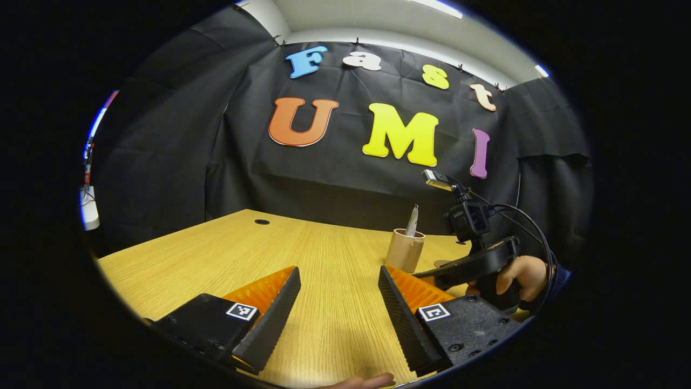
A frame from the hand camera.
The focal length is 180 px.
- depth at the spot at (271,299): 0.087 m
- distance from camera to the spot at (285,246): 0.390 m
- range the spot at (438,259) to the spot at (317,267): 0.345 m
